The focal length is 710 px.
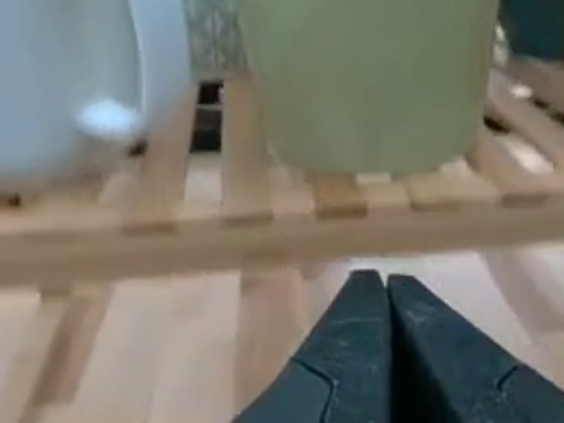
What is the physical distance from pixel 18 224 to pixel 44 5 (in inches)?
2.59

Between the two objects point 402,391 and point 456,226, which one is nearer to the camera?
point 402,391

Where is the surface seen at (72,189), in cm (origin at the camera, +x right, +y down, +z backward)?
(-6.8, -0.7, -23.5)

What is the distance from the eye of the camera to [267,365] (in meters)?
0.439

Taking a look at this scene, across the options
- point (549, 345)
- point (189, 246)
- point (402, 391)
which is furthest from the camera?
point (549, 345)

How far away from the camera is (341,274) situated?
533mm

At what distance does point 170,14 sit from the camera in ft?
0.652

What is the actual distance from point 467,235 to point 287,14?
88 mm

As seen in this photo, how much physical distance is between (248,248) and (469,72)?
9.2cm

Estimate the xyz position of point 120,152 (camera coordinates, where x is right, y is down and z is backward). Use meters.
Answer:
(-0.055, -0.020, -0.246)

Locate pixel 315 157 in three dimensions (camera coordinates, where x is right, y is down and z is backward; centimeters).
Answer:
(1.2, -1.8, -23.5)

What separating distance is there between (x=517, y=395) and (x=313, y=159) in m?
0.173

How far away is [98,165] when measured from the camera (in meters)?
0.243

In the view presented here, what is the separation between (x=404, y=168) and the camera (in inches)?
9.11

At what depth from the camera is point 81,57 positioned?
223 mm

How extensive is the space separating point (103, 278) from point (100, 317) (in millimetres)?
301

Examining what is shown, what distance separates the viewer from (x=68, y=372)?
1.467 ft

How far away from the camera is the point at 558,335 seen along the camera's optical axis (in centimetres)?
44.4

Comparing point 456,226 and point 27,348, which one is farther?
point 27,348

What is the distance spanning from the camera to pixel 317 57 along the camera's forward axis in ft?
0.710

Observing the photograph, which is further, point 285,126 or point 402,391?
point 285,126

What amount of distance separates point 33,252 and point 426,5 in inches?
5.38

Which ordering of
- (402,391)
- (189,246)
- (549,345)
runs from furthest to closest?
1. (549,345)
2. (189,246)
3. (402,391)
